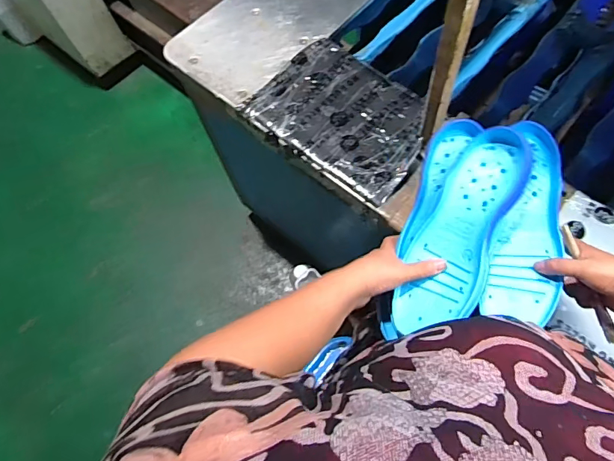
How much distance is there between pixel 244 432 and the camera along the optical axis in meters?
0.213

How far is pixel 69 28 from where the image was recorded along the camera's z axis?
1485 millimetres

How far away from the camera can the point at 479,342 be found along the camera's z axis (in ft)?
0.929

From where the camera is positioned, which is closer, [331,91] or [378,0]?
[331,91]

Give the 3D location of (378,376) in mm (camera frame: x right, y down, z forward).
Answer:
(47, 95, 278)

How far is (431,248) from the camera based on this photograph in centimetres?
54.3

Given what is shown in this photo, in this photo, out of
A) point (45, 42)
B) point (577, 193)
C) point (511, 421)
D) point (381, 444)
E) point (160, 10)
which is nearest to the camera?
point (381, 444)

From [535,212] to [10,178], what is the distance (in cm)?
189.7

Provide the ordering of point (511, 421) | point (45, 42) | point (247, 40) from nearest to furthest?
point (511, 421) → point (247, 40) → point (45, 42)

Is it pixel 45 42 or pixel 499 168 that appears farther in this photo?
pixel 45 42

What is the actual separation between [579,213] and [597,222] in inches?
1.18

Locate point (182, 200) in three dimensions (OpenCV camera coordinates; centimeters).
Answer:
(-43.6, -10.8, 158.2)

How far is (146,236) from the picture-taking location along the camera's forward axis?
1.564 m

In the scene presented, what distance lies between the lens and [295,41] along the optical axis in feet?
2.830

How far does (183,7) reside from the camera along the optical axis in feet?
4.561

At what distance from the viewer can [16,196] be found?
5.646ft

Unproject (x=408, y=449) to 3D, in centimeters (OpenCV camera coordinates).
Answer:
(4.8, 10.2, 19.7)

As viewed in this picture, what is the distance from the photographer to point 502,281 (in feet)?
1.724

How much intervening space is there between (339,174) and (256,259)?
0.755 m

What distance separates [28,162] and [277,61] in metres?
1.383

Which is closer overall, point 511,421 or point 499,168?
point 511,421

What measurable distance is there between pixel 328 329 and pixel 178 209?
1.225m

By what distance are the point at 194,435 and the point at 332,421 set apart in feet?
0.225
